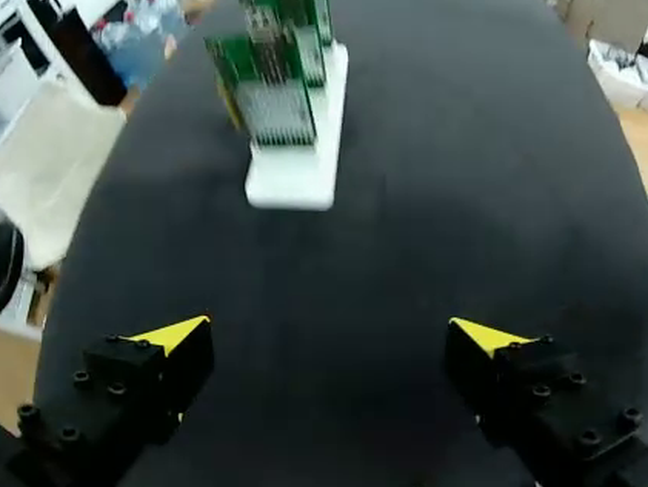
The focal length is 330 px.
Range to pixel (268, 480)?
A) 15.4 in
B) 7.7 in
B)
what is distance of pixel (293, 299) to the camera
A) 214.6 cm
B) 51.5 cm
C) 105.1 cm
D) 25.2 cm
D)
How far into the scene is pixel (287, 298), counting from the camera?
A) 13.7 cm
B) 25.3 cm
B)
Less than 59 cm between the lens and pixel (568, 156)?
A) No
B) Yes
B)
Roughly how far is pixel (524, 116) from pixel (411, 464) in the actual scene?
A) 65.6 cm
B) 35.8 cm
B)
